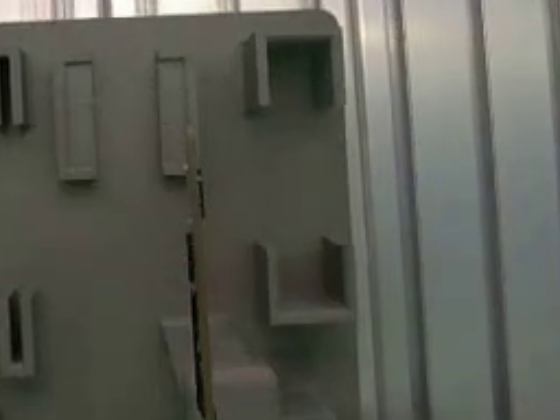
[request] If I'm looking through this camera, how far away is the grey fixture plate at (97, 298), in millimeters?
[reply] ~398mm
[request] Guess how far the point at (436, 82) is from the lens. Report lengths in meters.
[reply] ~0.430m
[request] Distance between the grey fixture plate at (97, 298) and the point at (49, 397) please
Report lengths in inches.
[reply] ~2.0in
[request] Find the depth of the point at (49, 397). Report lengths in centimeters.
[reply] ~39.7cm
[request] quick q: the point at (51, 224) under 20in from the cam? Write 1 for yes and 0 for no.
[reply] 1
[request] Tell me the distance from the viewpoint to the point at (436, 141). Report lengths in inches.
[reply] ~17.0in
